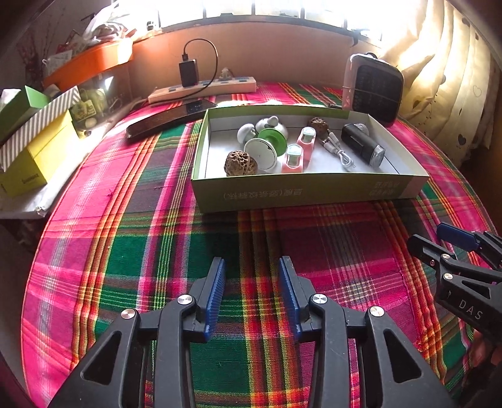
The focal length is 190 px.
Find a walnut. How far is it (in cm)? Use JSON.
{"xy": [239, 163], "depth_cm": 15.2}
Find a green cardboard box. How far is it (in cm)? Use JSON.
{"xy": [323, 183], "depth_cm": 13.7}
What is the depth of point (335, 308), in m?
0.069
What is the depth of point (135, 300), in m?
0.108
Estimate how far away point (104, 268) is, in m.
0.121
